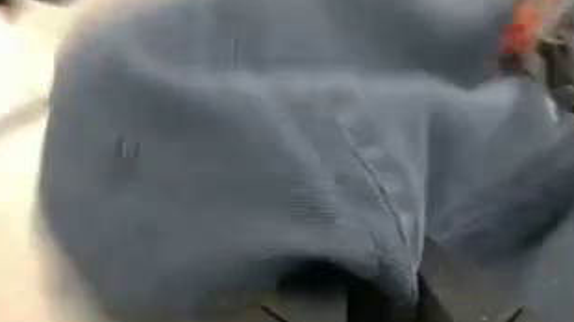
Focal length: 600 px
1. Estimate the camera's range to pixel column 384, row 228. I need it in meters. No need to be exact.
I'd say 0.1 m.
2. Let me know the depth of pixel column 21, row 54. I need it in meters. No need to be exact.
Close to 3.0 m.
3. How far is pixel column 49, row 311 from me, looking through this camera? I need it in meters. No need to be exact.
Somewhere near 1.7 m.
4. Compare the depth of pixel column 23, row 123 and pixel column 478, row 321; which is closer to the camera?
That would be pixel column 478, row 321.
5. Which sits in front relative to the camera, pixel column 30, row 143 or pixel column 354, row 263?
Pixel column 354, row 263 is closest.
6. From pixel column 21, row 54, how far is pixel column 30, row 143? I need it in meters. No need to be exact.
That's roughly 0.8 m.
